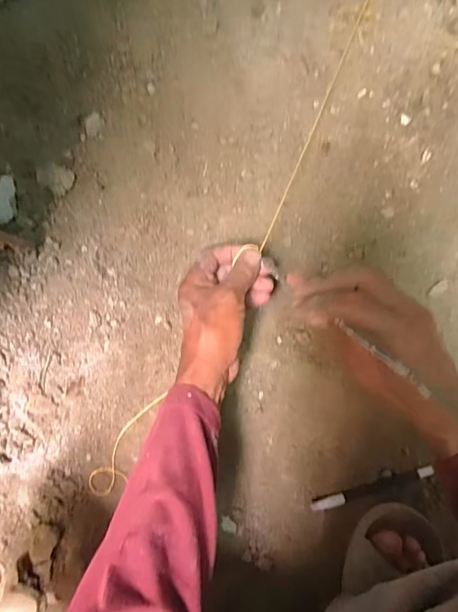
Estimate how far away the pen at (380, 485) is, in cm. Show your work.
Edge pixels: (310, 507), (433, 467)
Real size parallel to the image plane ≈ 13.9 cm
Size in the image = √((433 - 310)² + (507 - 467)²) = 129 px
Focal length ≈ 420 px
Distance = focal length × real size / size in the image = 420 × 13.9 / 129 = 45.3 cm
